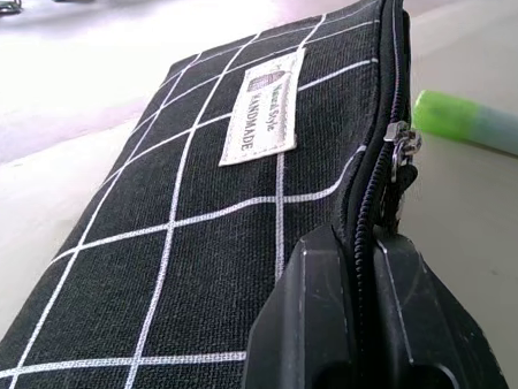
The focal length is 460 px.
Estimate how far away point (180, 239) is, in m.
0.132
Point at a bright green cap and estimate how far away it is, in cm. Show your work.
Pixel: (443, 115)
Endpoints: (439, 134), (449, 95)
Apparent size = sqrt((449 - 439)**2 + (134 - 95)**2) = 40 px
Physical size ~ 2.3 cm
Depth = focal length * physical size / apparent size = 460 * 2.3 / 40 = 26.4 cm
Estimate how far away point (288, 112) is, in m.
0.147
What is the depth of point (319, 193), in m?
0.117
